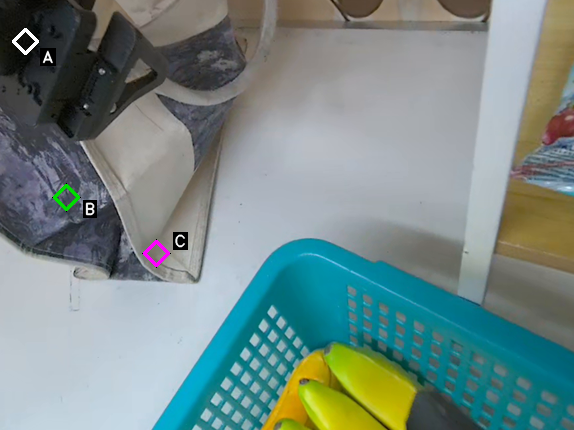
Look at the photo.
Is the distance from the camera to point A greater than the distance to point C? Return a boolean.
false

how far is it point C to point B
Straight-line distance, point C to point B: 11.5 cm.

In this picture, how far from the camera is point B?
Point B appears at a camera distance of 36.6 cm.

